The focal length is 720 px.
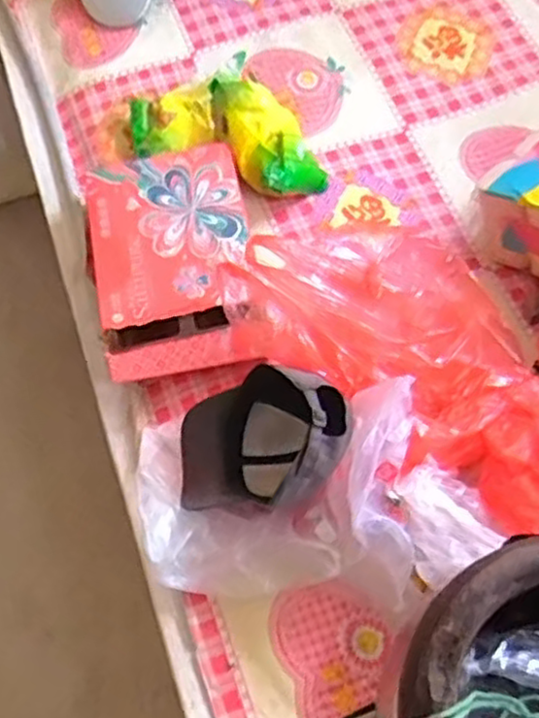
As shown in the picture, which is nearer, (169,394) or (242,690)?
(242,690)

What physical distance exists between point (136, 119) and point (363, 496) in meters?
0.822

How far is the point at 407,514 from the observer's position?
0.833 meters

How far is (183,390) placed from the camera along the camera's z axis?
1060mm

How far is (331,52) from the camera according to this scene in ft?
4.478

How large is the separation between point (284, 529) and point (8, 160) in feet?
4.330

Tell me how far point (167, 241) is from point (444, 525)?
59.7 cm

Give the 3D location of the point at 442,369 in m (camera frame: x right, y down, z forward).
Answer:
(0.220, 0.019, 0.920)

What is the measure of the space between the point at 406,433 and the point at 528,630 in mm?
378

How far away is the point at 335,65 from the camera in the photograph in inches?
53.52

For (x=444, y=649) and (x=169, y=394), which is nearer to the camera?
(x=444, y=649)

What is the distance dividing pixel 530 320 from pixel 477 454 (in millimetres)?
302

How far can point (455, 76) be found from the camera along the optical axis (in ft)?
4.409

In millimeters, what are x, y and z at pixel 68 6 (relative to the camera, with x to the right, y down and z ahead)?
(-395, -678, 1490)

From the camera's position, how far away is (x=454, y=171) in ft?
4.124

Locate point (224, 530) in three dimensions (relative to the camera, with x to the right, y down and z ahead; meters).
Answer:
(-0.059, 0.229, 0.920)

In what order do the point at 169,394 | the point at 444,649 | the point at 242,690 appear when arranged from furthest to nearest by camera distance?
the point at 169,394 → the point at 242,690 → the point at 444,649

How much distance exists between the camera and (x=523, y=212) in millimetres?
1038

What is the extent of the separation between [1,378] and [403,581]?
1.276 m

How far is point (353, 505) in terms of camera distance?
0.828 meters

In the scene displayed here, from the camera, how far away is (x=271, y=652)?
85.7 cm

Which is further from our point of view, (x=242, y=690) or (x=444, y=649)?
(x=242, y=690)

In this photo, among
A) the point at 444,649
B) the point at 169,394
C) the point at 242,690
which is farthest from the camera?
the point at 169,394
